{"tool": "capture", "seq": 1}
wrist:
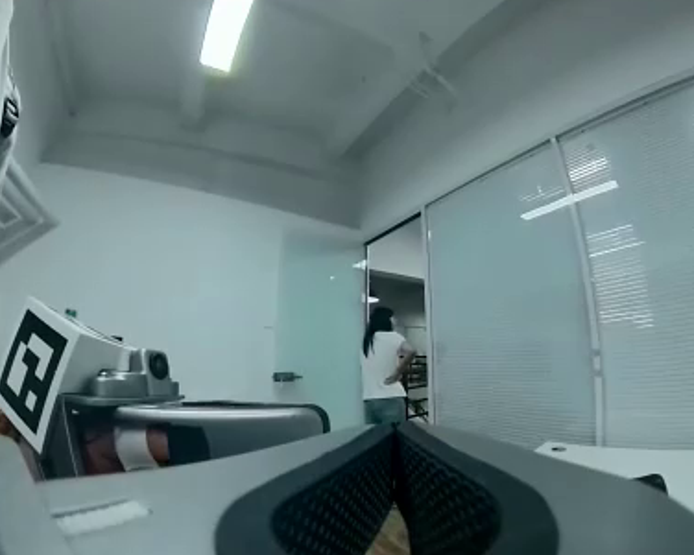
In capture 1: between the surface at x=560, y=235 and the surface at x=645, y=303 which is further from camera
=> surface at x=560, y=235
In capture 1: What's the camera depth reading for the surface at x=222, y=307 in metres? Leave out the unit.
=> 2.43
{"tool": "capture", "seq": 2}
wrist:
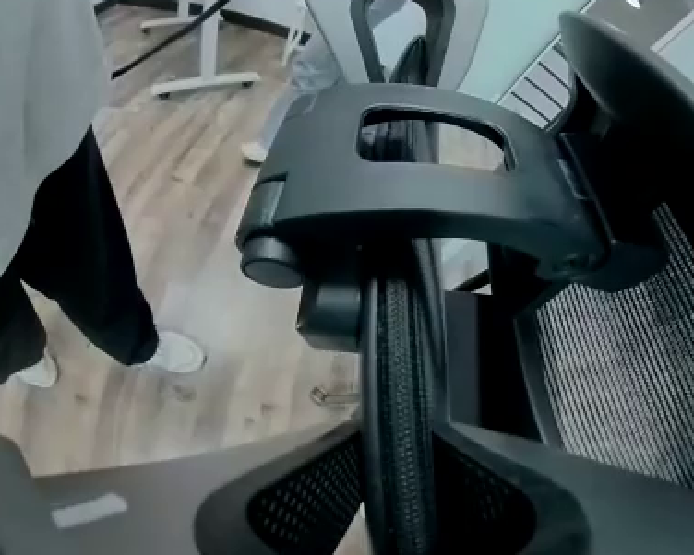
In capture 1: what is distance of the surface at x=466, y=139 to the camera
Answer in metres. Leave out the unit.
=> 1.95
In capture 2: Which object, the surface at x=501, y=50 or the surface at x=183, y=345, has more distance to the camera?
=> surface at x=501, y=50
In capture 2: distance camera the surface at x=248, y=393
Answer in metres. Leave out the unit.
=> 0.94
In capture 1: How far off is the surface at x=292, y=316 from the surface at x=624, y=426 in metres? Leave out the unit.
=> 2.59
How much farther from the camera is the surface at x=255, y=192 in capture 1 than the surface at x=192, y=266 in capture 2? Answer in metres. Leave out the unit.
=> 1.77
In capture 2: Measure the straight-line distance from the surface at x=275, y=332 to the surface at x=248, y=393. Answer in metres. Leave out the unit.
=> 0.24
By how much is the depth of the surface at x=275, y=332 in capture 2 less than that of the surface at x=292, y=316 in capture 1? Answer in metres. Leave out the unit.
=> 1.60
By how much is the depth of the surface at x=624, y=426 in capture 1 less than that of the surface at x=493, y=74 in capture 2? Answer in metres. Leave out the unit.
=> 1.05
